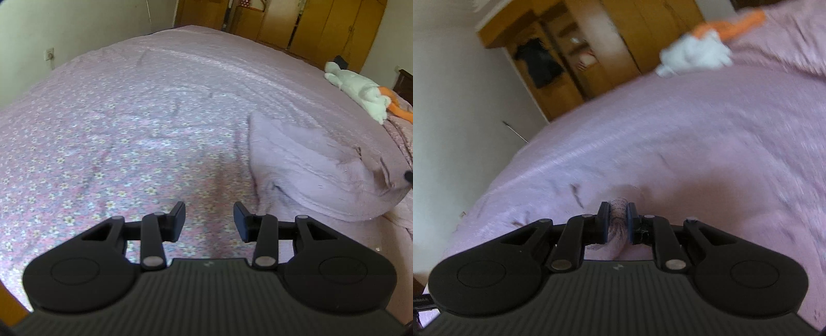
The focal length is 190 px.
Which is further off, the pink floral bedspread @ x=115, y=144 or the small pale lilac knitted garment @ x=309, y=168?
the small pale lilac knitted garment
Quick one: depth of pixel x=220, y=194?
22.8 centimeters
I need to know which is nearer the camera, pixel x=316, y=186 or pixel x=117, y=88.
pixel x=316, y=186
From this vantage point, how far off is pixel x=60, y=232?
14.3 centimeters
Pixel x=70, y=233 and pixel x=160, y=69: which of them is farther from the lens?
pixel x=160, y=69
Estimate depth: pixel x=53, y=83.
30.9 centimeters
